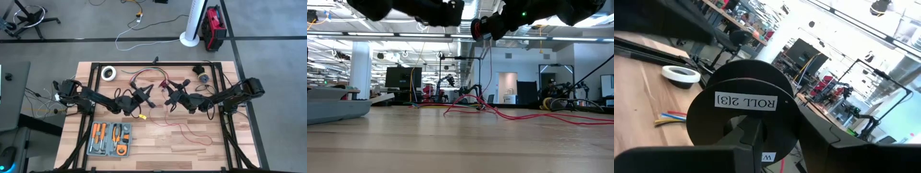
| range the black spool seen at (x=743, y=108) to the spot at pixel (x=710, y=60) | 3.10 m |
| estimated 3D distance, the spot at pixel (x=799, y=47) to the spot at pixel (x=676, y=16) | 2.94 m |
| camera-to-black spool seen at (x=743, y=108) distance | 0.09 m |
